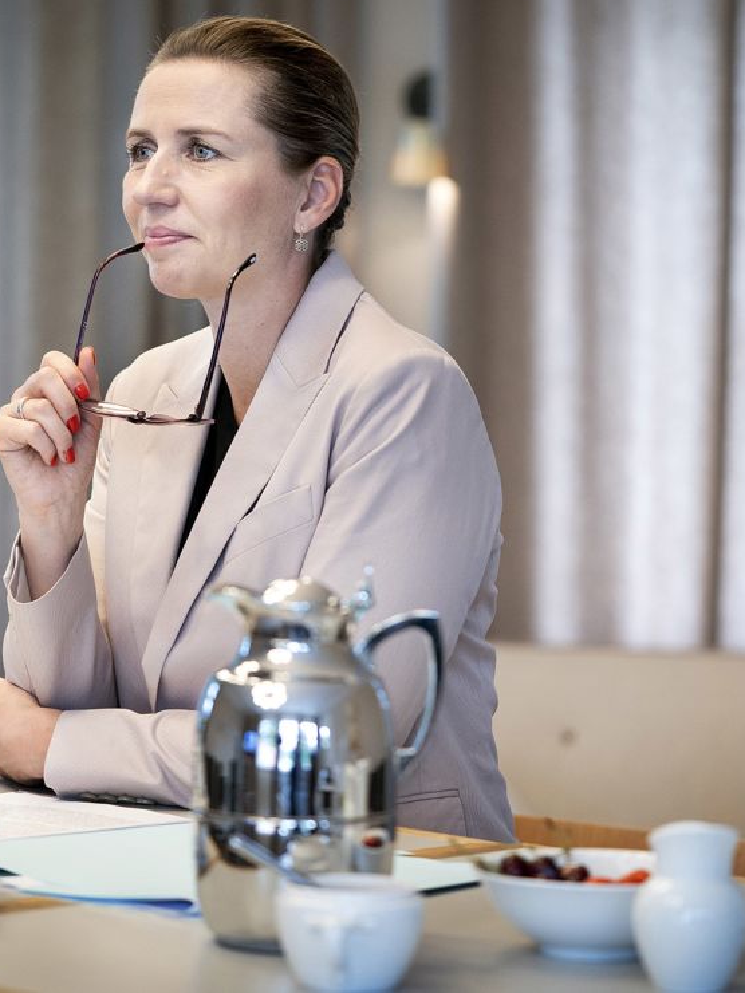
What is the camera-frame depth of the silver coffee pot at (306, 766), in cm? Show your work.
Opposite edges: (322, 583), (272, 953)
Real size across the view ≈ 22.6 cm
Apparent size = √((322 - 272)² + (953 - 583)²) = 373 px
Focal length ≈ 5720 px
Depth = focal length × real size / apparent size = 5720 × 22.6 / 373 = 346.6 cm
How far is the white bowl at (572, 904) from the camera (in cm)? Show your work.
Opposite edges: (476, 863), (653, 863)
Real size across the view ≈ 10.6 cm
Apparent size = 653 - 476 = 177 px
Depth = focal length × real size / apparent size = 5720 × 10.6 / 177 = 342.6 cm
